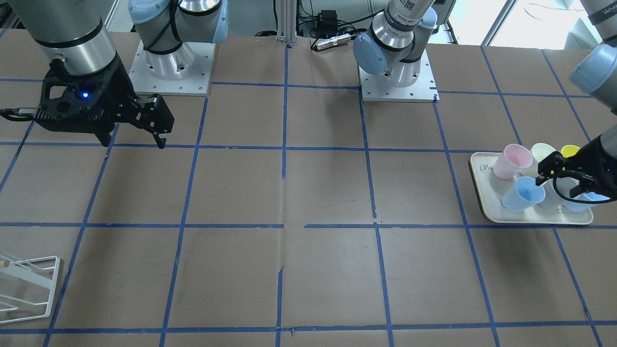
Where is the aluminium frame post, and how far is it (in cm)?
(287, 9), 109.0 cm
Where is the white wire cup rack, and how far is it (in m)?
(27, 286), 0.746 m
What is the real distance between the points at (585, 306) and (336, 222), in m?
0.616
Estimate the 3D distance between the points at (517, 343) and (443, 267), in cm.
21.4
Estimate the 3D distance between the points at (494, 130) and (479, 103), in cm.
11.0
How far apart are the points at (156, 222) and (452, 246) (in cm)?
74.6
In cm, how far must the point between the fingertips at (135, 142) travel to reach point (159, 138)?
5.5
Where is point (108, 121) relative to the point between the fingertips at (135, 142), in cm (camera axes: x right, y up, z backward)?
5.2, 0.9, 16.3
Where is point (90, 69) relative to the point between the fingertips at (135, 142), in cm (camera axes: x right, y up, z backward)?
3.1, 7.2, 16.2
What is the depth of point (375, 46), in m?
0.870
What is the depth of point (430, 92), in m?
1.089
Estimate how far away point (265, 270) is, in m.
0.797
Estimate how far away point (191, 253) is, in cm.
80.4
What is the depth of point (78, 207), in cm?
85.2
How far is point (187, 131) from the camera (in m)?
0.984
